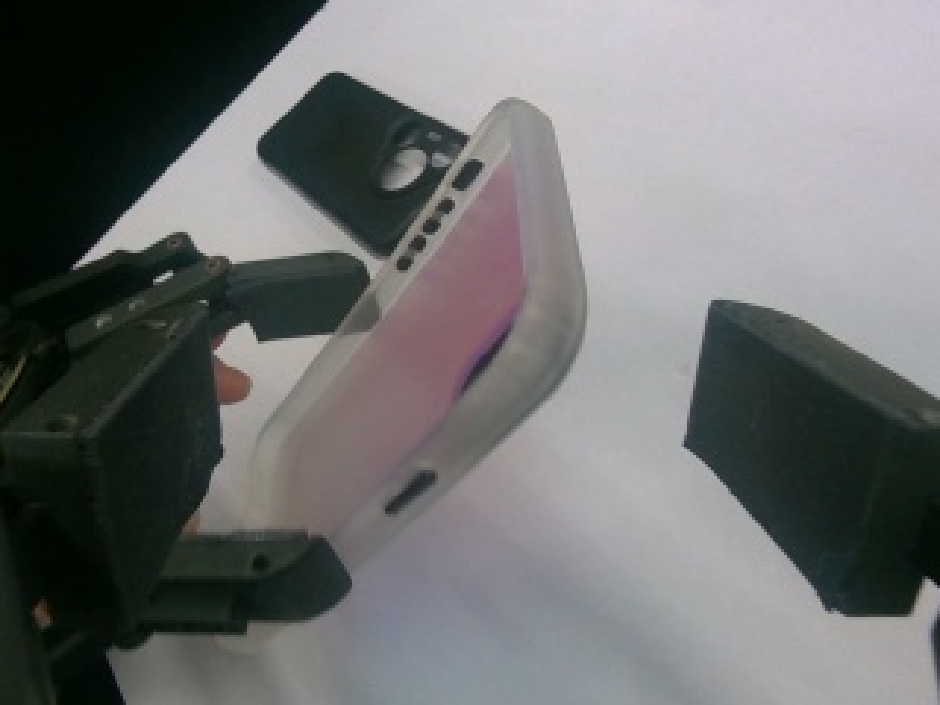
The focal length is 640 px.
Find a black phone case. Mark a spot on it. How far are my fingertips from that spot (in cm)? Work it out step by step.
Where the fingertips would meet: at (460, 389), depth ≈ 11.2 cm
Black phone case: at (348, 127), depth ≈ 38.3 cm
Forward = object depth - fingertip depth = 38.3 - 11.2 = 27.1 cm
Right of the fingertips ≈ -4.6 cm
Down from the fingertips ≈ -14.1 cm
Distance = √(forward² + right² + down²) = √(27.1² + (-4.6)² + (-14.1)²) = 30.9 cm
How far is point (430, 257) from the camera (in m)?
0.15
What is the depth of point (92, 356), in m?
0.08
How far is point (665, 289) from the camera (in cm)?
24.8
